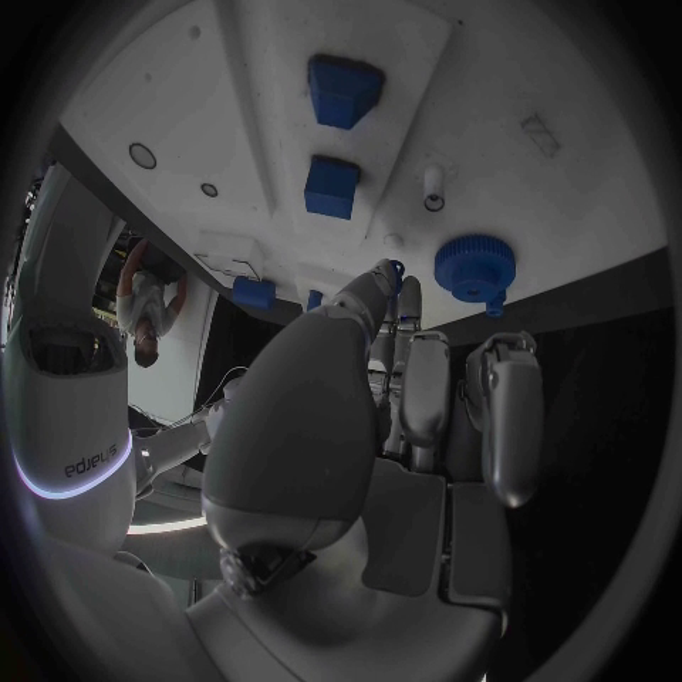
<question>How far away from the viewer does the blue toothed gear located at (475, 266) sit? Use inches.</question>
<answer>4 inches.</answer>
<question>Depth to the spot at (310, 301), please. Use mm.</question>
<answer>218 millimeters.</answer>
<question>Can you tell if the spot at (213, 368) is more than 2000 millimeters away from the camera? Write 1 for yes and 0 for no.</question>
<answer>0</answer>
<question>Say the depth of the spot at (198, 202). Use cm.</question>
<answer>10 centimeters.</answer>
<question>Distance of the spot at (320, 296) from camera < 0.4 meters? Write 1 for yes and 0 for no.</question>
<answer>1</answer>
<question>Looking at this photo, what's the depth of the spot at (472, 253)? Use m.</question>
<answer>0.10 meters.</answer>
